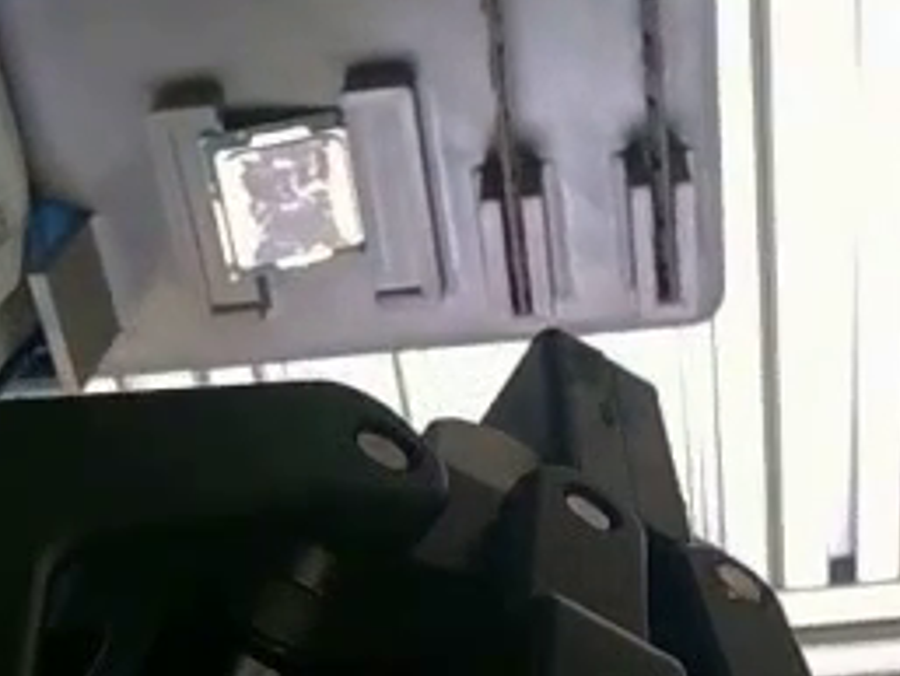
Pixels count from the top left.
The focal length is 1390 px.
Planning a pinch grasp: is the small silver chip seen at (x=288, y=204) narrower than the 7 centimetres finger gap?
yes

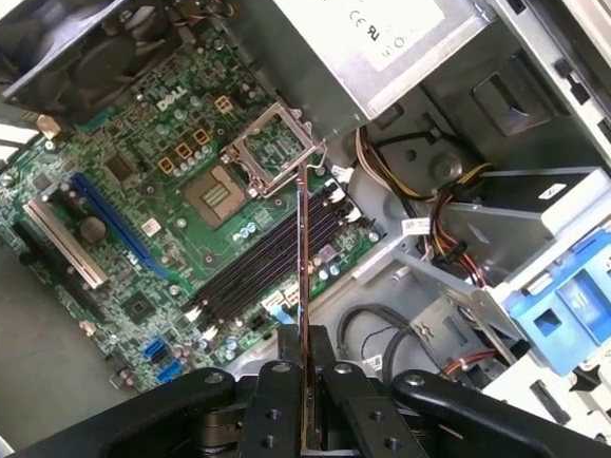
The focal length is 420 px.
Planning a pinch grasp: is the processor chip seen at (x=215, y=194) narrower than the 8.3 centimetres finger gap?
yes

